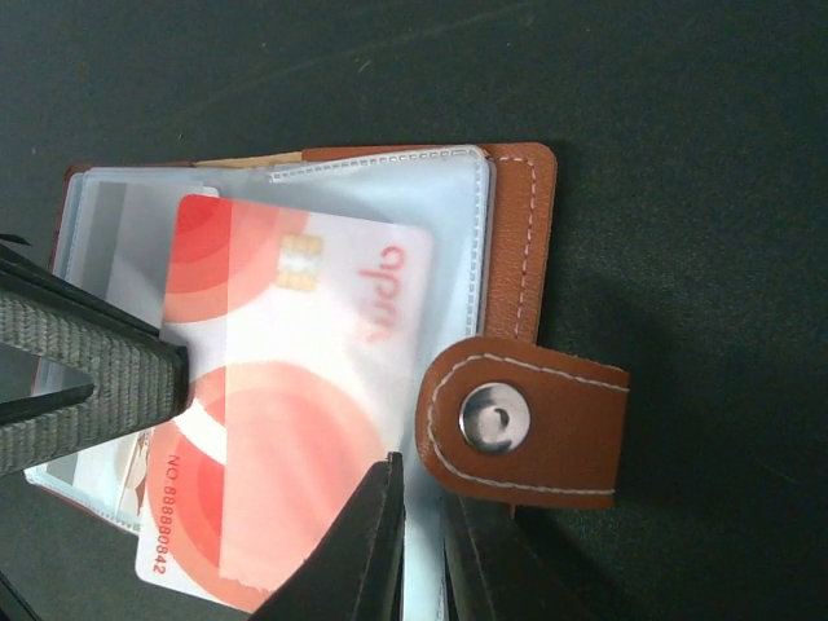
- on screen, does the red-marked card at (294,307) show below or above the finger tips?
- above
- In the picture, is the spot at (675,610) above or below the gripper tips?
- below
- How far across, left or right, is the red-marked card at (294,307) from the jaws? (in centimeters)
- left: 2.6 centimeters
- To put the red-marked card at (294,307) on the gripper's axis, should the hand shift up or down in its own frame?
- up
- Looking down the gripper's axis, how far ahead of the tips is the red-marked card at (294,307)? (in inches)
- 0.8 inches
